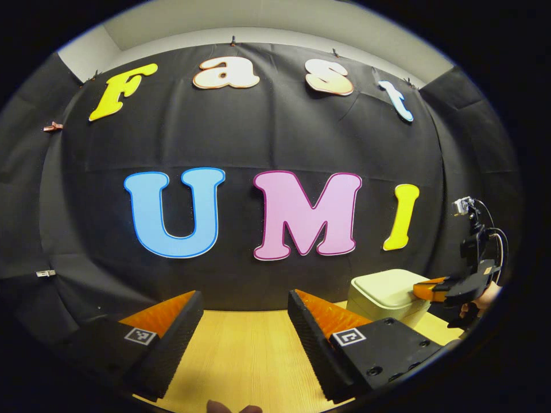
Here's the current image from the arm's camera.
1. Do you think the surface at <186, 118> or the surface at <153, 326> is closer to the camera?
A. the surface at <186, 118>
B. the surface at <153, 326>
B. the surface at <153, 326>
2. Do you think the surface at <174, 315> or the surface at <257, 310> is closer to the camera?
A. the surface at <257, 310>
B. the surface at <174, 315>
B. the surface at <174, 315>
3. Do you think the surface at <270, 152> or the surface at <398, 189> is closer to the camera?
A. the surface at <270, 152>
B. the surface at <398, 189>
A. the surface at <270, 152>
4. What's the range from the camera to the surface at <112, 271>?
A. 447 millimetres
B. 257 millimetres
A. 447 millimetres
